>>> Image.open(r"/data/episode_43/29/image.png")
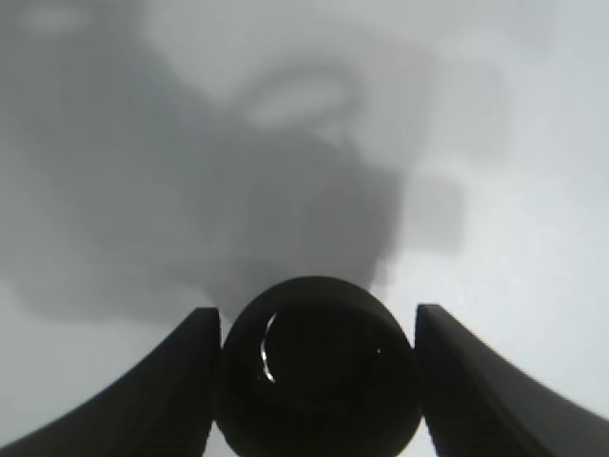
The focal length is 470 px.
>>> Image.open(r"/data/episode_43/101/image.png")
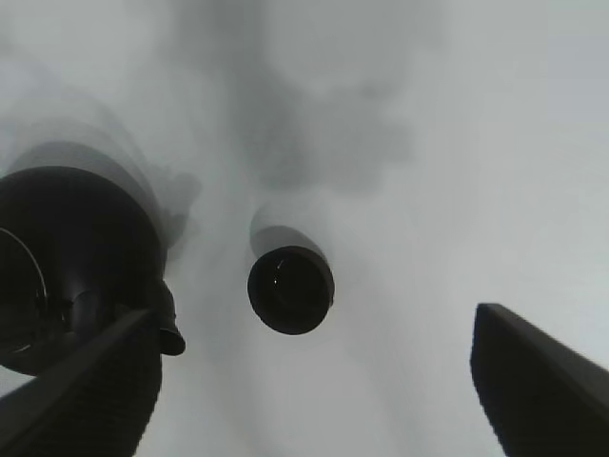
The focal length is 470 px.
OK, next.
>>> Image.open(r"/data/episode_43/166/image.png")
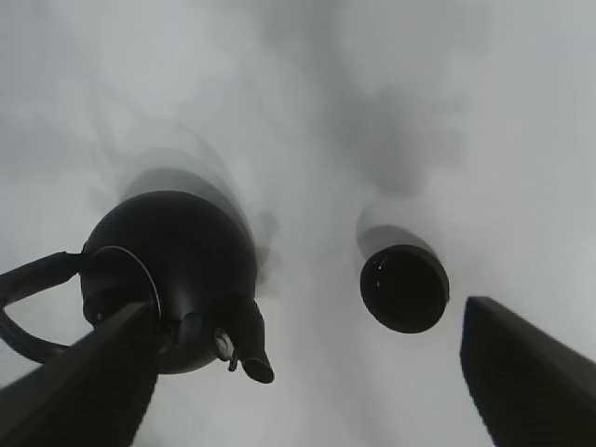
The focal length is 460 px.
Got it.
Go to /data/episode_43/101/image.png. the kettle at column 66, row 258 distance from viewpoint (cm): 27
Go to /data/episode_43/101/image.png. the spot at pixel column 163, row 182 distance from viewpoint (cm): 34
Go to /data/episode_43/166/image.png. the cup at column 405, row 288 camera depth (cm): 31
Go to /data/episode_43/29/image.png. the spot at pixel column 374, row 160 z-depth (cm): 15
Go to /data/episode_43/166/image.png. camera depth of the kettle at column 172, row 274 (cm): 29
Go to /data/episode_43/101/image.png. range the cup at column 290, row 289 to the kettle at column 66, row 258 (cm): 14
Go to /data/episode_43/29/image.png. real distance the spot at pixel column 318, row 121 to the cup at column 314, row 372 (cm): 8
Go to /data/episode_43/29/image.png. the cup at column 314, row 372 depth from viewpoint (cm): 15
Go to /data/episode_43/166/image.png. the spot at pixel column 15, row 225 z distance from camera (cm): 49
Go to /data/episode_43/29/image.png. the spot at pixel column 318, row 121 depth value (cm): 15
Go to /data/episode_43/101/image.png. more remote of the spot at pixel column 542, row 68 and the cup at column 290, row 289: cup at column 290, row 289
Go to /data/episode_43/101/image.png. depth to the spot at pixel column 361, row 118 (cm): 30
